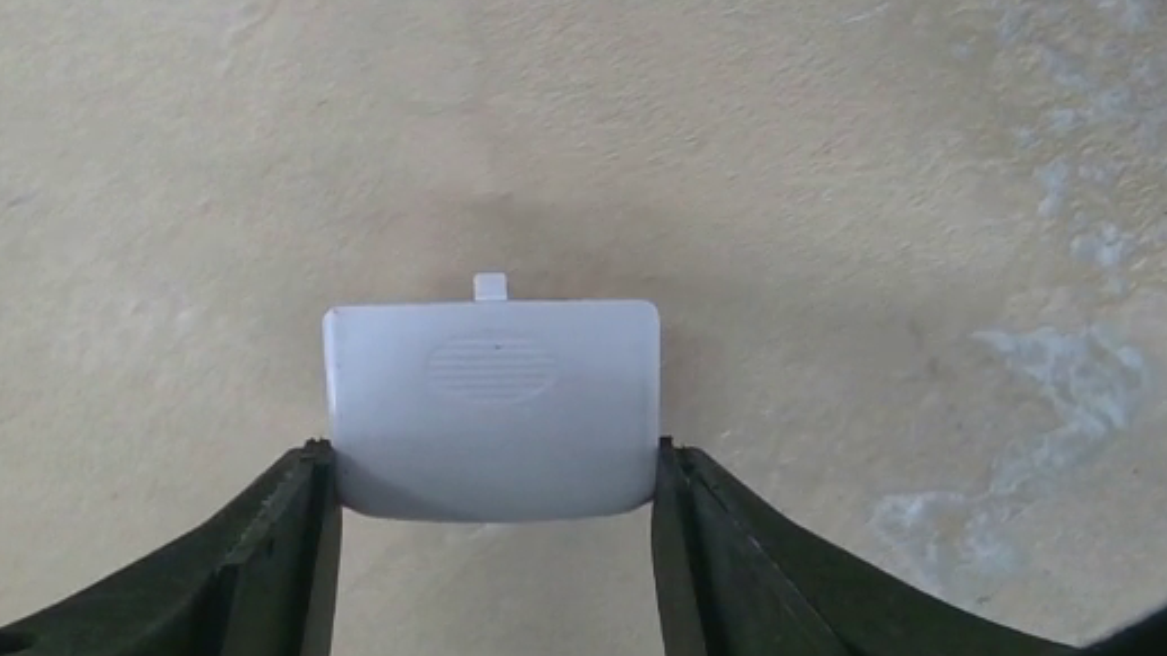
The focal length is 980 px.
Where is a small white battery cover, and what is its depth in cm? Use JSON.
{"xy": [492, 391], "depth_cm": 14.0}
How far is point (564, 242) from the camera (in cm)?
16.9
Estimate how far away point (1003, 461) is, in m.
0.176
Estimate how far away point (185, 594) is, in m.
0.085
